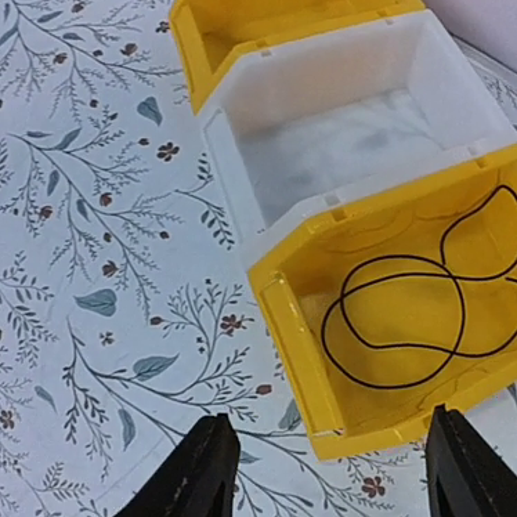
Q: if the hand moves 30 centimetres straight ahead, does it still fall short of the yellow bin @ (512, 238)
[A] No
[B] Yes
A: A
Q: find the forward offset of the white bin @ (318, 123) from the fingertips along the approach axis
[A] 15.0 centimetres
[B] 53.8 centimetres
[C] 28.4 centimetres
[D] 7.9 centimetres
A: C
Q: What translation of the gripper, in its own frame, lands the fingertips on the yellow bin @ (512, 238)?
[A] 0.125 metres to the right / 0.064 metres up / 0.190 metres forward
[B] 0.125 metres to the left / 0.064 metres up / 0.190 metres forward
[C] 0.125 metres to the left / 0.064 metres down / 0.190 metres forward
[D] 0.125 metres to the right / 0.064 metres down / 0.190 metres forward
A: D
